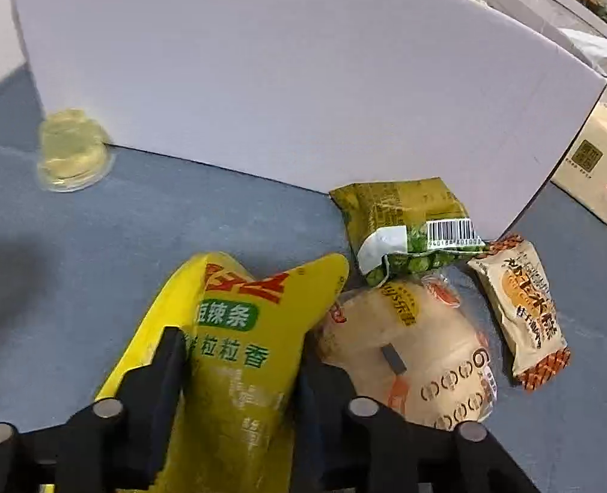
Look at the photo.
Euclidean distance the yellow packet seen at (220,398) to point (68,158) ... 15.1 cm
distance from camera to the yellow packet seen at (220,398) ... 9.0 cm
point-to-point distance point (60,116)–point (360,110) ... 15.4 cm
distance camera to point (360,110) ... 15.1 cm
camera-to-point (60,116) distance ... 15.8 cm
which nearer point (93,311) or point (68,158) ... Point (93,311)
